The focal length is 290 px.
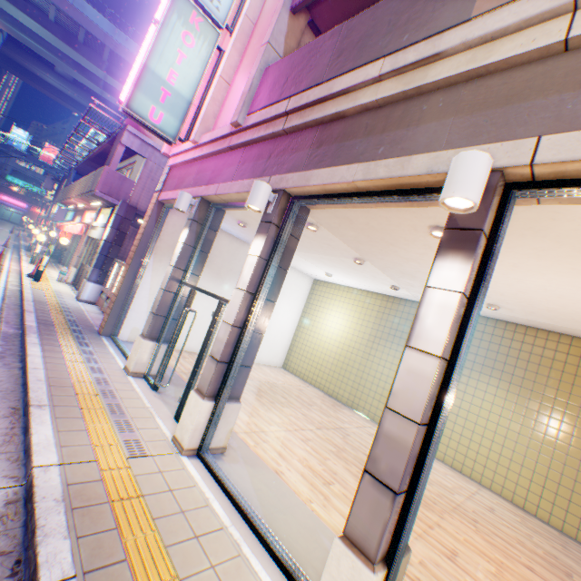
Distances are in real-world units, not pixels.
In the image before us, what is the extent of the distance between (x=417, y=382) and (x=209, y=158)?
22.1 ft

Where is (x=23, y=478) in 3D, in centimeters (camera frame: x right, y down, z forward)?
(-287, 202, 312)

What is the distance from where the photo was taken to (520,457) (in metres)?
7.26

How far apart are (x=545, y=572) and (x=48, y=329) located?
11.0 meters

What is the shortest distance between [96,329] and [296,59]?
28.4ft

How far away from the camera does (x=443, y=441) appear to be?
27.7 ft

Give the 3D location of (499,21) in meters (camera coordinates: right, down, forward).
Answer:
(1.93, -2.48, 2.68)

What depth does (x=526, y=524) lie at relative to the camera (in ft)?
20.3

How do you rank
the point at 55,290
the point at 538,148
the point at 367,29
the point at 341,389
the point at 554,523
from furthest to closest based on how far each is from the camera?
the point at 55,290 > the point at 341,389 > the point at 554,523 > the point at 367,29 > the point at 538,148

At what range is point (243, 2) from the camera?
8383 millimetres

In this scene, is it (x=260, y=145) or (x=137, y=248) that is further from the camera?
(x=137, y=248)

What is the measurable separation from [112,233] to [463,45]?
1280 centimetres

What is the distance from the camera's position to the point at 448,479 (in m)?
7.11

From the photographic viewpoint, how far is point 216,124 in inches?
284

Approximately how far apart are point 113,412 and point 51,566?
261 centimetres

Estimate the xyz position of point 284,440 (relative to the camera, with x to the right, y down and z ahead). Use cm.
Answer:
(-12, 306, 593)

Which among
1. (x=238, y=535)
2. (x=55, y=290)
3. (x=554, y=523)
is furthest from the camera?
(x=55, y=290)

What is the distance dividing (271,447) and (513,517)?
18.3ft

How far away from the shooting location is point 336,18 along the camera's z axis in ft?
20.2

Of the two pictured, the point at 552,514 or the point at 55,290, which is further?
the point at 55,290

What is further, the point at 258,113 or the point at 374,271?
the point at 374,271

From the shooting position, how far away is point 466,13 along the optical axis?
2.96 meters

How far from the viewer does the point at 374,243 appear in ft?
19.6
